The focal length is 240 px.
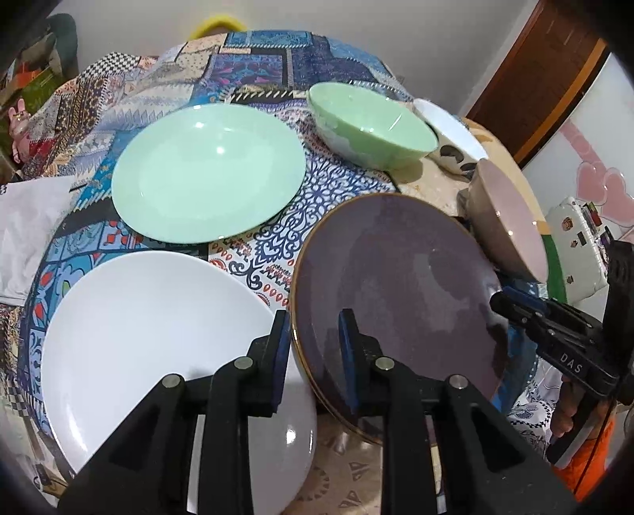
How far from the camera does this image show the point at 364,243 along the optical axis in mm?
167

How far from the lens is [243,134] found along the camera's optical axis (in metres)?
0.22

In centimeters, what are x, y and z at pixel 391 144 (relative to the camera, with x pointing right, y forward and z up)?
(5.9, 17.5, 9.0)

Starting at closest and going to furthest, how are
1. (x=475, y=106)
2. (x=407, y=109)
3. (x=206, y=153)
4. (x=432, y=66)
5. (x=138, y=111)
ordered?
(x=206, y=153), (x=407, y=109), (x=138, y=111), (x=432, y=66), (x=475, y=106)

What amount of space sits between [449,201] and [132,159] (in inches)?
12.58

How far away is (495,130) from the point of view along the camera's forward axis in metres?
1.42

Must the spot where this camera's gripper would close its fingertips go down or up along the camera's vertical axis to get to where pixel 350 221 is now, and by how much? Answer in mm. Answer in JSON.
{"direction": "up", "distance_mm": 59}

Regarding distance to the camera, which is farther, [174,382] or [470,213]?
[470,213]

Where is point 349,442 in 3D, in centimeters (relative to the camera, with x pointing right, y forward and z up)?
(1.9, 11.3, -11.1)

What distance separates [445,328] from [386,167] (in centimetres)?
15.0

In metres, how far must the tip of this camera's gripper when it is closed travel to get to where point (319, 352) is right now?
0.02

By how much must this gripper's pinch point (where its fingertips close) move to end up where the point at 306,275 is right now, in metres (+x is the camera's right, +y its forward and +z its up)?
(-0.006, 0.009, 0.024)

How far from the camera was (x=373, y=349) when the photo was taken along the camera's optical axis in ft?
0.29

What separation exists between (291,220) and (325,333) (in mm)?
90

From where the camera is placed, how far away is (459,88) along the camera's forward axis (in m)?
1.47

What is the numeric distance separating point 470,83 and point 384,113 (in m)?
2.17

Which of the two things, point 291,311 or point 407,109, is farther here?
point 407,109

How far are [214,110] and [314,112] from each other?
0.12 meters

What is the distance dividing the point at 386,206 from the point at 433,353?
0.374 feet

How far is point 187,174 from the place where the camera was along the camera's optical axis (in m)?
0.18

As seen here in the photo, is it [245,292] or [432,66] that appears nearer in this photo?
[245,292]

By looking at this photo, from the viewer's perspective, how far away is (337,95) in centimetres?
23.8

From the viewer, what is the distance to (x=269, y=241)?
0.17 metres

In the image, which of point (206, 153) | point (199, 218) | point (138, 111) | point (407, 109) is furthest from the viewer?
point (138, 111)

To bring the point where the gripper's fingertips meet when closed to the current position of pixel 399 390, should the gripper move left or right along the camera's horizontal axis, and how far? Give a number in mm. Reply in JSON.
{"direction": "right", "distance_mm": 26}

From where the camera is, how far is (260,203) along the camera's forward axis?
0.18 meters

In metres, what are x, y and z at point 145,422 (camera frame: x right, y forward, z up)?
(-0.051, 0.045, -0.050)
